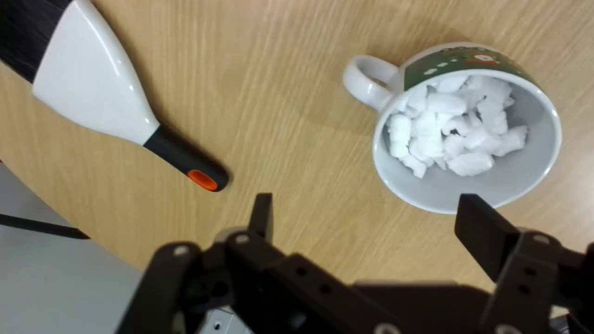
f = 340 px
Operator: To slide the handle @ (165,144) horizontally in the image until it touches the snowflake-printed mug, which way does the handle move, right or left?
Robot: right
Operator: To centre the snowflake-printed mug, which direction would be productive to pan, left or right?
Robot: right
Operator: Someone ordered these by distance from the lens, farthest first: the handle, then the snowflake-printed mug. Is that correct or wrong?
Robot: correct
Operator: With two side-by-side cameras at this spot, which would have the bigger pixel offset between views: the handle or the snowflake-printed mug?
Robot: the snowflake-printed mug
Operator: Where would you grab the handle, its right or left side, to pull it in toward the middle of the image?
Robot: right
